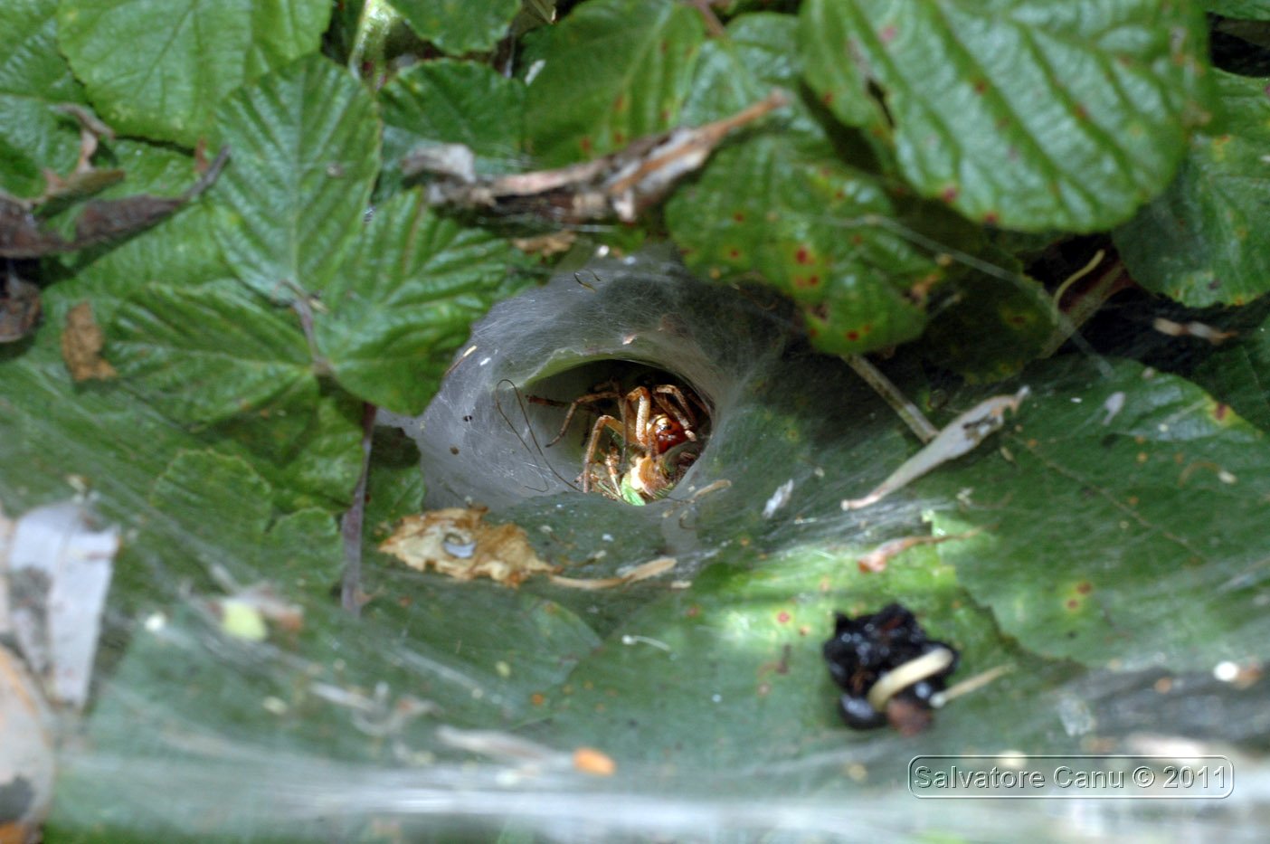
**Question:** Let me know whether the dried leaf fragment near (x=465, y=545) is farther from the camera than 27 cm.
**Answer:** No

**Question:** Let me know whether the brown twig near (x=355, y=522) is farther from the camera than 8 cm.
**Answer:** Yes

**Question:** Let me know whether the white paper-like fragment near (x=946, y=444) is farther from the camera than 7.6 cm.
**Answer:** Yes

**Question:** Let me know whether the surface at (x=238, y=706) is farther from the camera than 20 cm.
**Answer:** No

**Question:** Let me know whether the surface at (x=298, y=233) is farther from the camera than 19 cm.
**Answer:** No

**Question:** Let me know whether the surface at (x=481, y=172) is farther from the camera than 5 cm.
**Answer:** Yes

